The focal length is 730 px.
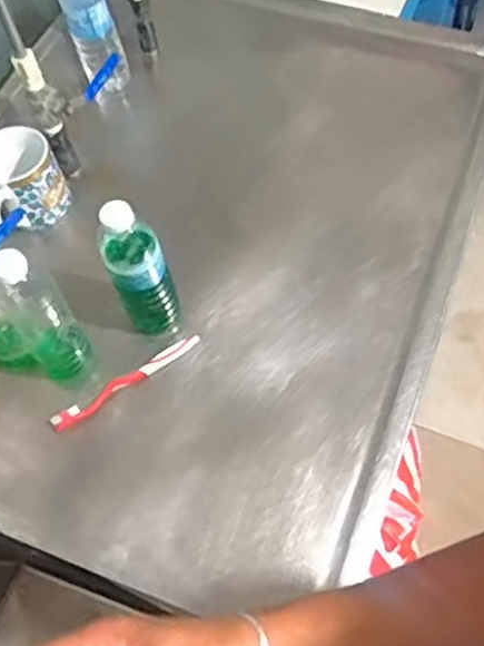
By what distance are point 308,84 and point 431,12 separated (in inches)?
36.95

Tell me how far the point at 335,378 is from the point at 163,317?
0.717ft

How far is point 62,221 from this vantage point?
96.5 centimetres

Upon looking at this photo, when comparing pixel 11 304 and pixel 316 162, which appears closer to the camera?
pixel 11 304

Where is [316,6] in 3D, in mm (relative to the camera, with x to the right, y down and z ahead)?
(115, -486, 1099)

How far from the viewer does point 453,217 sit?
37.27 inches

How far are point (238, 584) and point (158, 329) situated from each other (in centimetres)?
30.4

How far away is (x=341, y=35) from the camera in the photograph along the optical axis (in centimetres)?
108.8

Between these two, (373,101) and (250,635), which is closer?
(250,635)

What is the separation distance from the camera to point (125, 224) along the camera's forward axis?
0.708 meters

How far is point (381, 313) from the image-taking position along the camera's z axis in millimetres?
884

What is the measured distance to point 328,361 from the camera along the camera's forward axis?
2.902 ft

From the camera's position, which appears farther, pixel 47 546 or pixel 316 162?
pixel 316 162

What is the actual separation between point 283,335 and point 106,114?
431 millimetres

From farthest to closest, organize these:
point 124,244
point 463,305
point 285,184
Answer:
1. point 463,305
2. point 285,184
3. point 124,244

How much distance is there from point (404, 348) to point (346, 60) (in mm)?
472

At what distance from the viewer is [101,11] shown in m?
0.955

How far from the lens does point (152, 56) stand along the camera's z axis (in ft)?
3.556

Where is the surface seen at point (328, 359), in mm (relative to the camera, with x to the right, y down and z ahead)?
(107, 44, 885)

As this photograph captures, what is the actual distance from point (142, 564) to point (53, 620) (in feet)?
1.189

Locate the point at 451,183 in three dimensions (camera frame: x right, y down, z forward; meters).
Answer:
(0.287, -0.192, 0.976)

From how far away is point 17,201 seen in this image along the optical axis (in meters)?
0.887

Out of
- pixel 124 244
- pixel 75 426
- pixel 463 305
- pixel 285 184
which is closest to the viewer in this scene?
pixel 124 244
